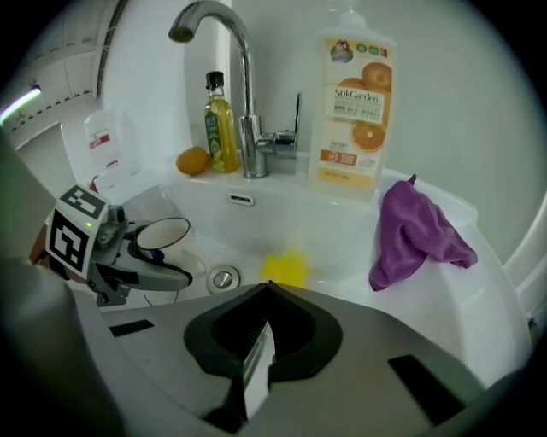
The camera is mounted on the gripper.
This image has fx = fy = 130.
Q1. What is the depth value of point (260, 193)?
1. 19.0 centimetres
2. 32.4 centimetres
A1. 1

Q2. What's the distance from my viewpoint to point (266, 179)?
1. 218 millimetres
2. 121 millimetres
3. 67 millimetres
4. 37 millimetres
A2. 1

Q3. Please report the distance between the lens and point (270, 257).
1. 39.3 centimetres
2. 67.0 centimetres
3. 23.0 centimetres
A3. 3

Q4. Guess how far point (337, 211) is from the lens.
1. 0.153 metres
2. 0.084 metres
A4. 1

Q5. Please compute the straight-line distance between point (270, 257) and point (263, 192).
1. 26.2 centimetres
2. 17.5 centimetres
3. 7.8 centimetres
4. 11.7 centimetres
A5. 4

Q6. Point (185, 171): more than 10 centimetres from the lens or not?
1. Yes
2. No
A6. 1

